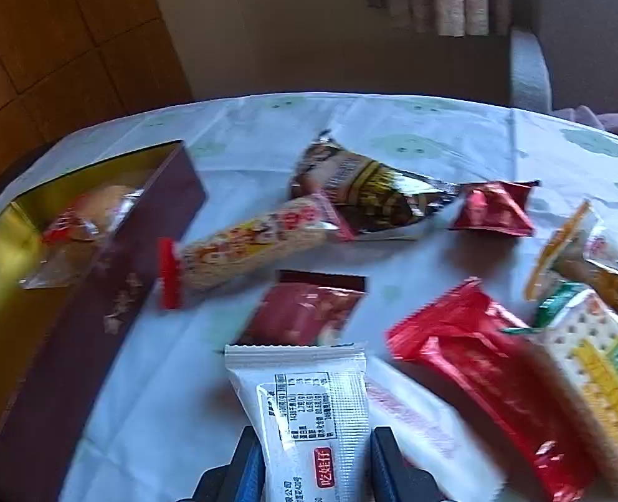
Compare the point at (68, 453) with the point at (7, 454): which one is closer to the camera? point at (7, 454)
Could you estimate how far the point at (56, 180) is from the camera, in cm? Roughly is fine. 34
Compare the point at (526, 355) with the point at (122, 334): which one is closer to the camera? point at (526, 355)
